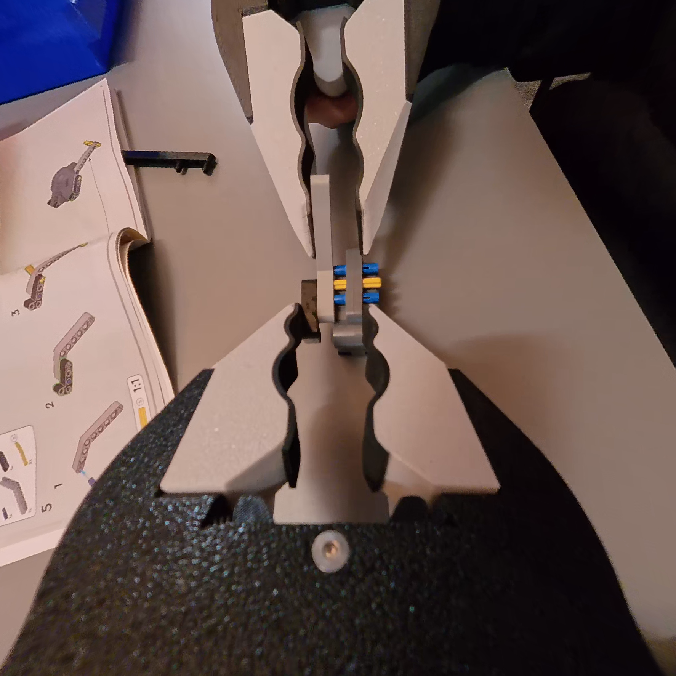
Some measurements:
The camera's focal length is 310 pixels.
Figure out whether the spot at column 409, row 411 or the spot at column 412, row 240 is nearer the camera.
The spot at column 409, row 411 is closest.
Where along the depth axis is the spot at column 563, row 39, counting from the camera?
It's about 20.8cm away.
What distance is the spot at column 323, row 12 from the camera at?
The camera is 14.4cm from the spot at column 323, row 12.
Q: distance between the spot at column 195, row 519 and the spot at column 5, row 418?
Approximately 22.8cm.
